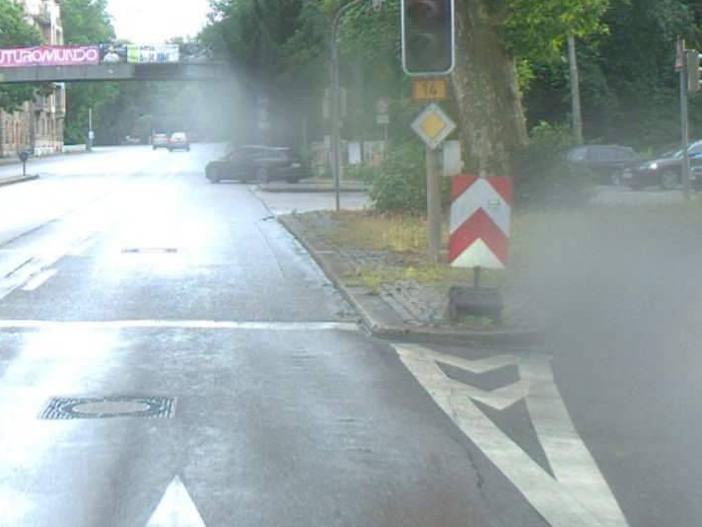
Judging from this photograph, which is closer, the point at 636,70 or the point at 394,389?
the point at 394,389

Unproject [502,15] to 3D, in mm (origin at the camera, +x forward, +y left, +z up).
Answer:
(32075, -2999, 4718)

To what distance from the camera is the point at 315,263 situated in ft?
67.6

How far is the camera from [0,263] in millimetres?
20969

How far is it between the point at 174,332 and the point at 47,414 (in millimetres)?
4217

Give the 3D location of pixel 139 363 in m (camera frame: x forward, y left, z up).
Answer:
(11.23, 1.49, -0.68)

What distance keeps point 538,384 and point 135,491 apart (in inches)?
178

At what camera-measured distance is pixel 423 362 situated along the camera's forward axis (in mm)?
11702

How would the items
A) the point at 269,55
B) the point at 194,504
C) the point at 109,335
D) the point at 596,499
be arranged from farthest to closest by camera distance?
1. the point at 269,55
2. the point at 109,335
3. the point at 596,499
4. the point at 194,504

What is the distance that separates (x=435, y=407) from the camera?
9637mm

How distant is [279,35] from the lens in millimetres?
72595

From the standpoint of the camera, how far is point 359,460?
8194 millimetres

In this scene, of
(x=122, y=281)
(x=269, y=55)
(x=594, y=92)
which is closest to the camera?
(x=122, y=281)

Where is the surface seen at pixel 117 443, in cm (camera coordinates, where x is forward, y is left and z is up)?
(823, 121, -89)

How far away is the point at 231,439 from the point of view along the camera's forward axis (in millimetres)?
8543

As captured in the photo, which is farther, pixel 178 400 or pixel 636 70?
pixel 636 70

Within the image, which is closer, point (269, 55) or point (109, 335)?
point (109, 335)

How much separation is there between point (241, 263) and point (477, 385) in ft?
33.7

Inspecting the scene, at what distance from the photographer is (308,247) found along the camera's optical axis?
2348 cm

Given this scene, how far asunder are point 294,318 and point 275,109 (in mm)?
56687

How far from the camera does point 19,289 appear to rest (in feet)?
54.4

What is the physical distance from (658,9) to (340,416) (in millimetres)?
59543

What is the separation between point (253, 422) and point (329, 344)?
3.66 m
